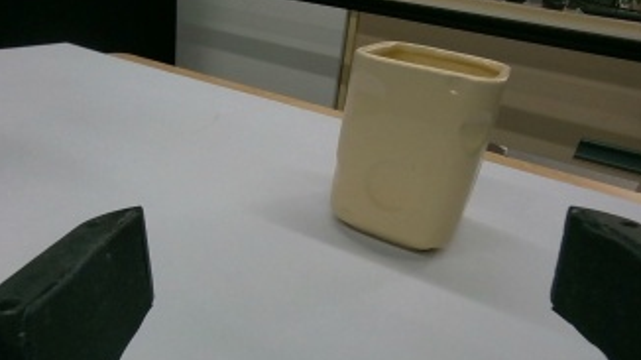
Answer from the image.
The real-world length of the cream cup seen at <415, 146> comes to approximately 13.1 centimetres.
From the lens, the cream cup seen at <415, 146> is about 22.9 centimetres away.
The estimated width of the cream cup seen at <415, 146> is 7.8 centimetres.
